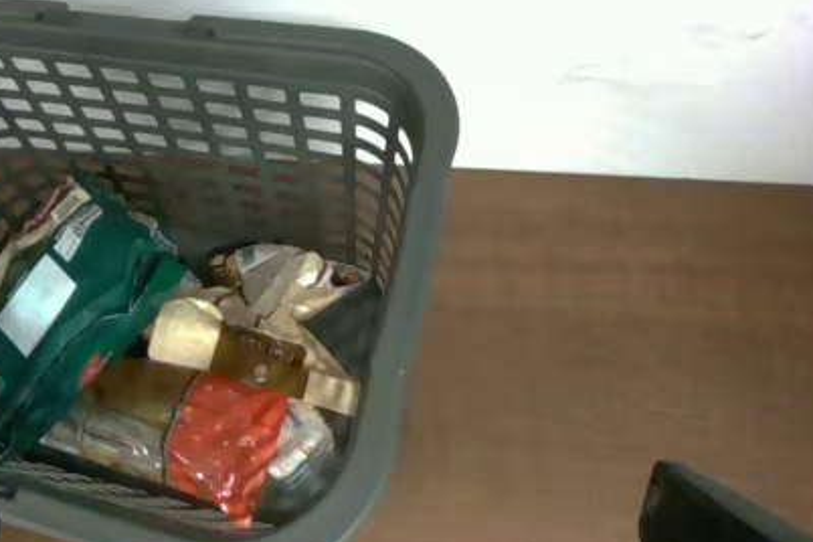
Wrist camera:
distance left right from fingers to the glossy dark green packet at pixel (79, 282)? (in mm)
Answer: left: 165
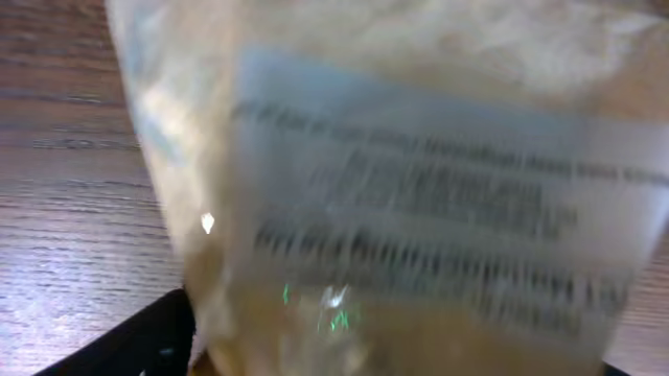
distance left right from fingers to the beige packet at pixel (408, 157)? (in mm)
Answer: right: 21
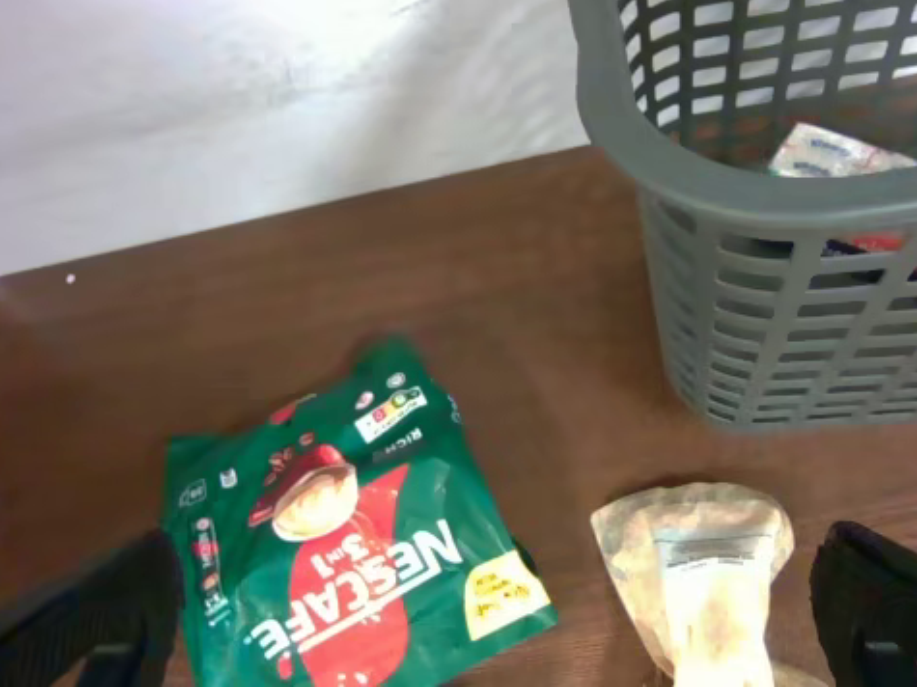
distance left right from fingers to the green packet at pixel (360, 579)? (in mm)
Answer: left: 90
